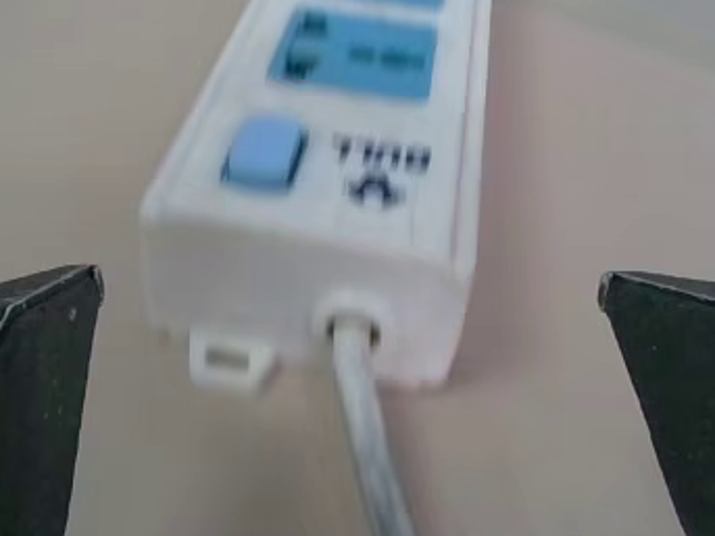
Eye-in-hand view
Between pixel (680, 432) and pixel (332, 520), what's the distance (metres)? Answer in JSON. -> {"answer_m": 0.075}
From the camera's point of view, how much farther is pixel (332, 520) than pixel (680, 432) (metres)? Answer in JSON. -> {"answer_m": 0.058}
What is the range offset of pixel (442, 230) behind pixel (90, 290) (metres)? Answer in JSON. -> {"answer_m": 0.049}
